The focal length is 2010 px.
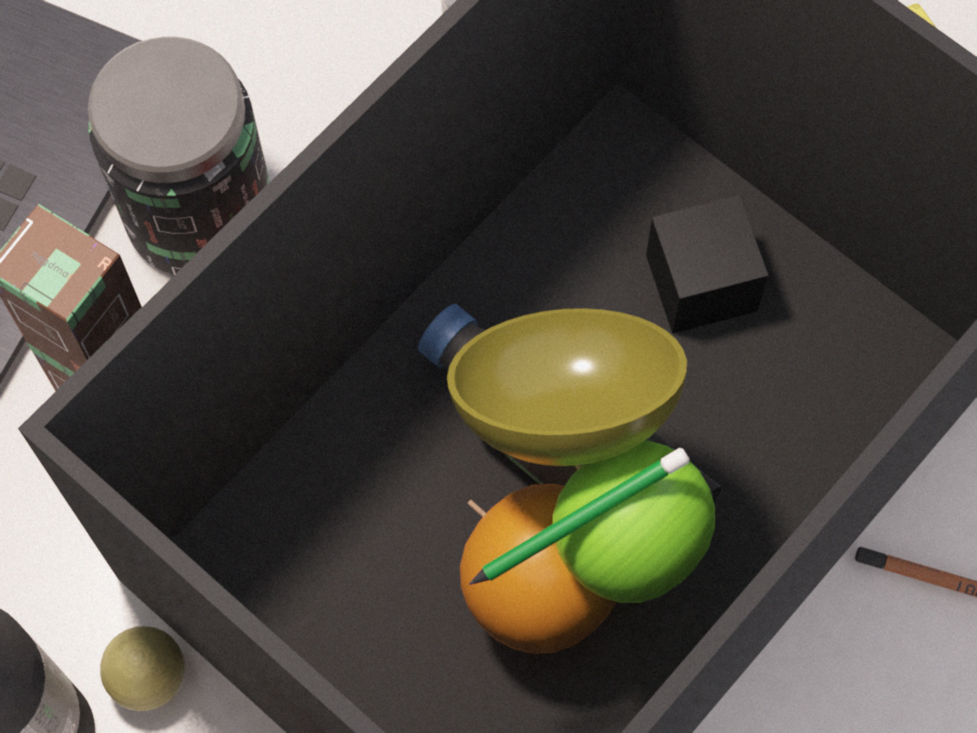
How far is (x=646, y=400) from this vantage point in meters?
0.880

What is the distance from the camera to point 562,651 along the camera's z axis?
0.969m

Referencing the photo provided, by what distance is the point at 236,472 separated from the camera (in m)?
1.001

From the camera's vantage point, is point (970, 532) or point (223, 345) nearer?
point (223, 345)

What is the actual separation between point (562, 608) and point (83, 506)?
21.8 centimetres

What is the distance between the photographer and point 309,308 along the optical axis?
3.054 feet

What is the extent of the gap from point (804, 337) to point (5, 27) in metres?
0.460

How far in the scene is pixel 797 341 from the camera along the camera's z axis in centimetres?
102.7

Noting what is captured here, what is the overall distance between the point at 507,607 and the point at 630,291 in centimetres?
21.1

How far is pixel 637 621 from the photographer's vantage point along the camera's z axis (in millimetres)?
974

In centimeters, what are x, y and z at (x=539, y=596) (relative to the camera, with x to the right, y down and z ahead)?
(2.3, 10.3, 89.5)

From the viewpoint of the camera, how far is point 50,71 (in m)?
1.076

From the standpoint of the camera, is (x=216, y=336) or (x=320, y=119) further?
(x=320, y=119)

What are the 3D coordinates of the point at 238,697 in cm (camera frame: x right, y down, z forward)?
(-12.0, 15.9, 96.4)

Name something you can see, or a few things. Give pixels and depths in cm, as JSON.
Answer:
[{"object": "pen", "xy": [582, 516], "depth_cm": 83.6}, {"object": "bowl", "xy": [567, 384], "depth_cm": 90.2}]

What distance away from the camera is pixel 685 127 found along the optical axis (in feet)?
3.492

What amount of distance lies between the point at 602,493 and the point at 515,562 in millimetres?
47
